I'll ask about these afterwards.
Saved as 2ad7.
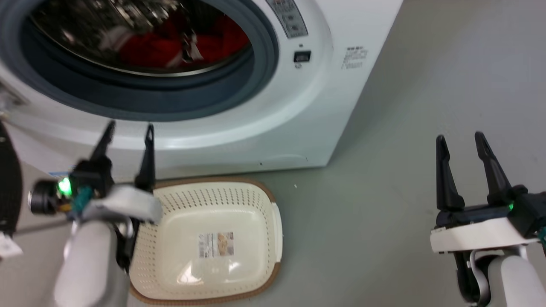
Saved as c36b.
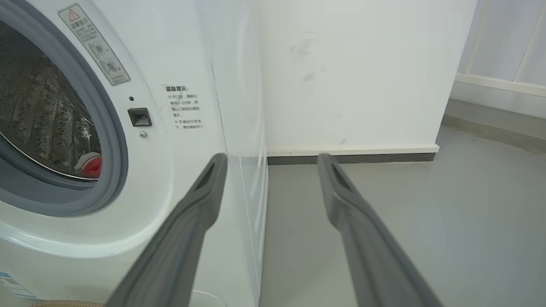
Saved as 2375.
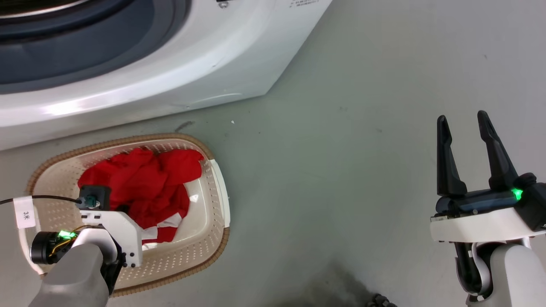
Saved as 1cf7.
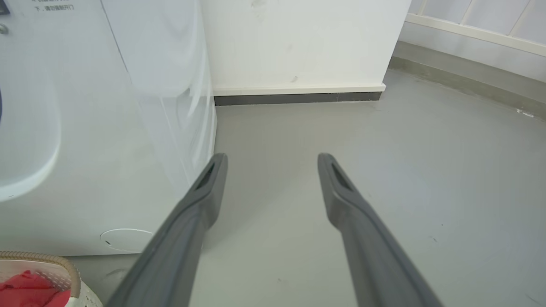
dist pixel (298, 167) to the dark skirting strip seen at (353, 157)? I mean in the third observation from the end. 23.5 cm.
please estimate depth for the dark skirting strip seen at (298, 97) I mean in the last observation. 93.3 cm.
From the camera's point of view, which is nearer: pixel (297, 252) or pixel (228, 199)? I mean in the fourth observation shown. Pixel (297, 252).
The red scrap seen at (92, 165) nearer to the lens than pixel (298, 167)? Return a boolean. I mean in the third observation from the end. True
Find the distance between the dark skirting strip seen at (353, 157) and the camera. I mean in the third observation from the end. 96.2 cm.
